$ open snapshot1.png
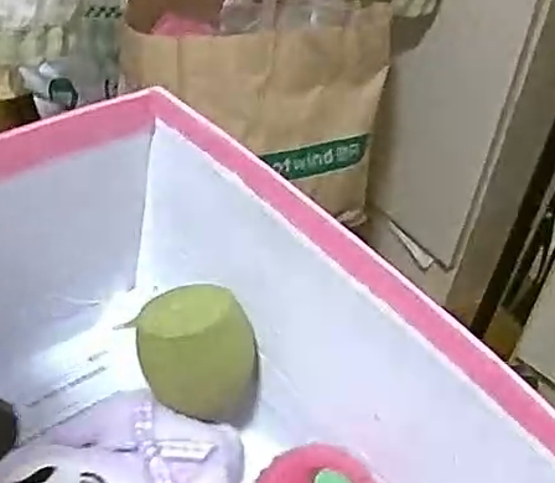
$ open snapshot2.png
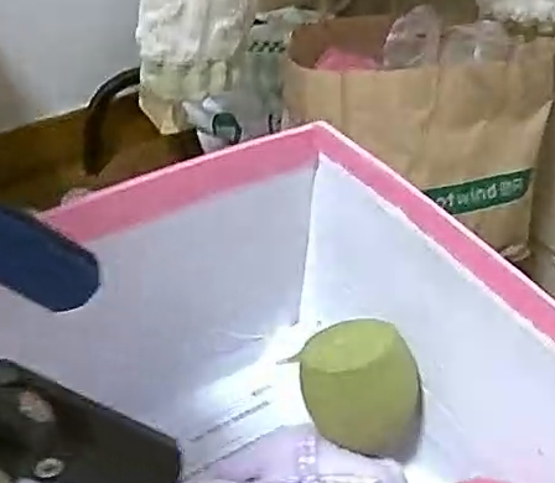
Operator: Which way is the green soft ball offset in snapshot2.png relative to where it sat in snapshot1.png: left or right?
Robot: right
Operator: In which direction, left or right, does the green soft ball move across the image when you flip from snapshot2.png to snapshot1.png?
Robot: left
